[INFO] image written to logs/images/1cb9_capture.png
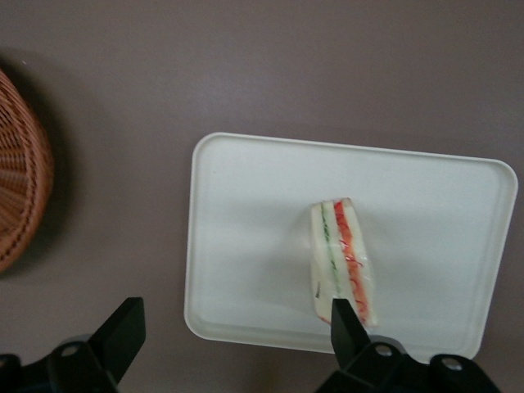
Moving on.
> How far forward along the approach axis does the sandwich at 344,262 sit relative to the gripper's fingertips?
The sandwich at 344,262 is 6.5 inches ahead.
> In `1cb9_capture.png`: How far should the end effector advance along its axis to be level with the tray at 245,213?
Estimated 9.1 inches.
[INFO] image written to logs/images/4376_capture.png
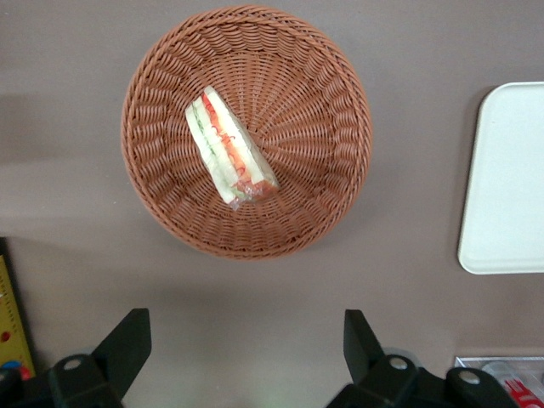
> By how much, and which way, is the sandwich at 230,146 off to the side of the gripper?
Roughly 1.3 inches left.
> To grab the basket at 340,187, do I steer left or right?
Right for the basket at 340,187.
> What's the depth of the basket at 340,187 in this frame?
Maybe 16.2 inches.
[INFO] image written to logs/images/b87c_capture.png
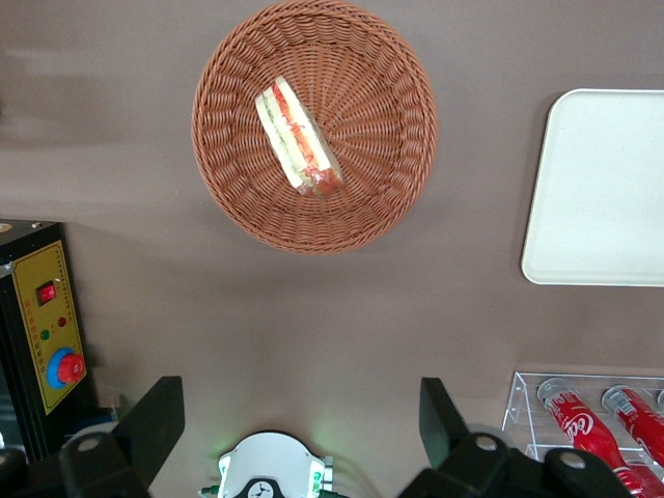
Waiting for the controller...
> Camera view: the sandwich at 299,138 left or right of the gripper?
Left.
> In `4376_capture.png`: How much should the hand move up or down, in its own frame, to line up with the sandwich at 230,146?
3.4 inches up.
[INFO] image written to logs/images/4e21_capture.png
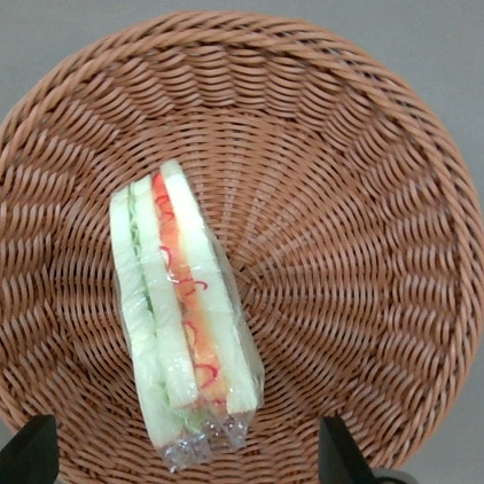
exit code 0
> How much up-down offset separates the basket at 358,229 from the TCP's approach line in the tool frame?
2.5 inches up in the wrist view.
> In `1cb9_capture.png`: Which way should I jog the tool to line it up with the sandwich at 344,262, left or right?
Right, as far as I can tell.
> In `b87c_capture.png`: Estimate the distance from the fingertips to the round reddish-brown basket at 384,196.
I estimate 15.6 inches.
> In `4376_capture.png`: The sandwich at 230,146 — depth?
It's about 13.5 inches away.
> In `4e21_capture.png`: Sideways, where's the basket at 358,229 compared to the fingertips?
Close to 3.8 inches right.
